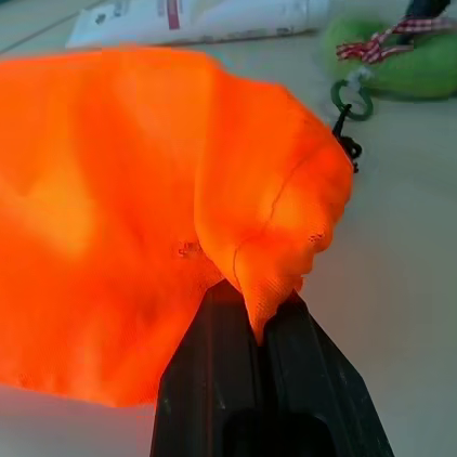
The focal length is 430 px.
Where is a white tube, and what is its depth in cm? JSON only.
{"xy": [142, 22], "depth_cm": 26.2}
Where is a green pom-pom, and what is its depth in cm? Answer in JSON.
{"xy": [435, 69], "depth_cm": 19.9}
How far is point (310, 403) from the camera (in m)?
0.061
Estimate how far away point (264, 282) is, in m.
0.074
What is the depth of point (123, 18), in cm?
26.5
